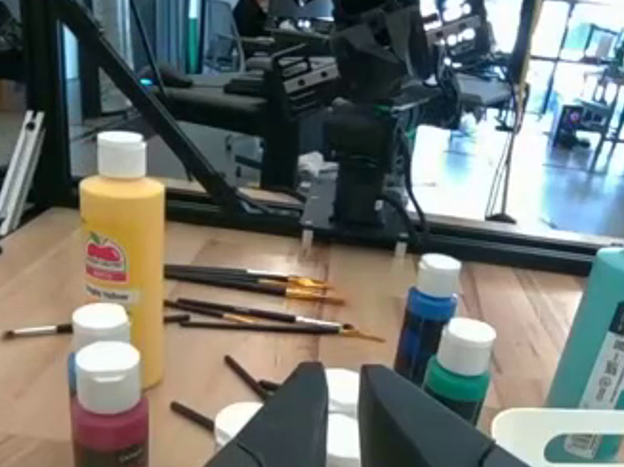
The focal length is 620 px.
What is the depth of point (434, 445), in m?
0.07
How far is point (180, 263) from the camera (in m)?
0.60
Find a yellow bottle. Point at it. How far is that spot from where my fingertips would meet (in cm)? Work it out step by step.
Where the fingertips would meet: at (353, 422), depth ≈ 10.9 cm
Yellow bottle: at (121, 193), depth ≈ 35.1 cm
Forward = object depth − fingertip depth = 35.1 − 10.9 = 24.2 cm
Right of the fingertips ≈ -10.8 cm
Down from the fingertips ≈ -8.9 cm
Distance = √(forward² + right² + down²) = √(24.2² + (-10.8)² + (-8.9)²) = 28.0 cm
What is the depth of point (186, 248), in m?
0.65
